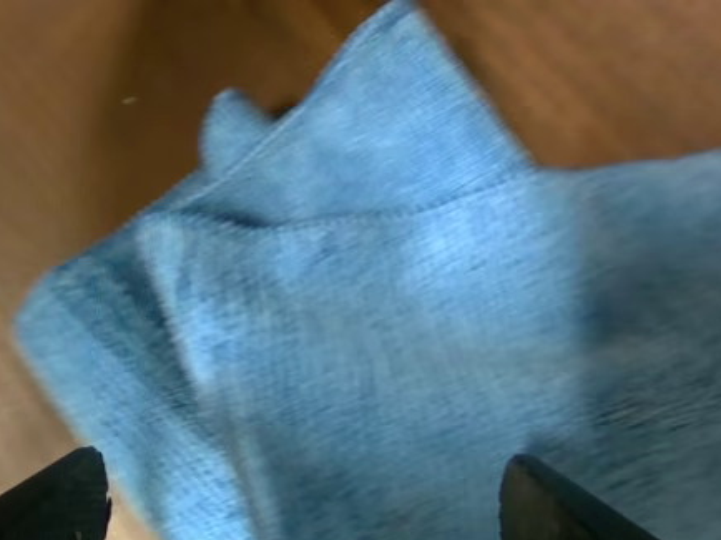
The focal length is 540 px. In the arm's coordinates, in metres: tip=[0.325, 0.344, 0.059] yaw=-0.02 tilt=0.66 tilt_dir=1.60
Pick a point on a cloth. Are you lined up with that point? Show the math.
Cloth: pixel (394, 308)
Going straight down, the gripper lands at: (302, 482)
Gap right in the image ≈ 0.020 m
Gap up in the image ≈ 0.038 m
Image right, in the arm's axes = (cos(yaw), sin(yaw)) = (cos(-0.02), sin(-0.02)) = (1.000, -0.020)
Image up, in the arm's axes = (-sin(yaw), cos(yaw)) = (0.020, 1.000)
Move = gap right · image right + gap up · image up = 0.020 · (1.000, -0.020) + 0.038 · (0.020, 1.000) = (0.021, 0.038) m
Goal = tip + move = (0.325, 0.344) + (0.021, 0.038) = (0.346, 0.382) m
Distance to move = √(0.021² + 0.038²) = 0.043 m
Lined up (within 0.02 m)? 0.043 ≥ 0.02, so no
